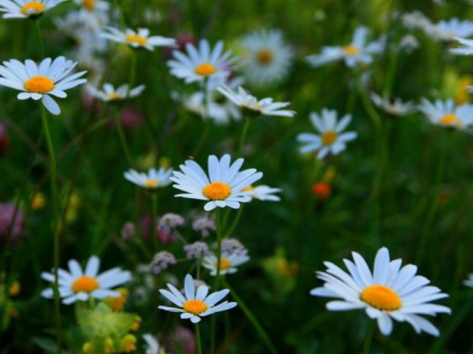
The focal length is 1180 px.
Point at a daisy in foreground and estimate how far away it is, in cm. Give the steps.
Position in the image: (382, 292)
Endpoints: (317, 274), (450, 311)
Size in the image = sqrt((450 - 317)^2 + (311 - 274)^2) = 138 px
Actual size: about 4.8 cm
Distance = focal length * actual size / size in the image = 1180 * 4.8 / 138 = 41.0 cm
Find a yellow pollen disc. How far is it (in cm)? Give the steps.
Position in the image: (381, 298)
Endpoints: (361, 291), (401, 304)
Size in the image = sqrt((401 - 361)^2 + (304 - 291)^2) = 42 px
Actual size: about 1.4 cm
Distance = focal length * actual size / size in the image = 1180 * 1.4 / 42 = 39.3 cm
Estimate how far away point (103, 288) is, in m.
0.532
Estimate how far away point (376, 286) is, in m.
0.415
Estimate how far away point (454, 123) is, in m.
0.612
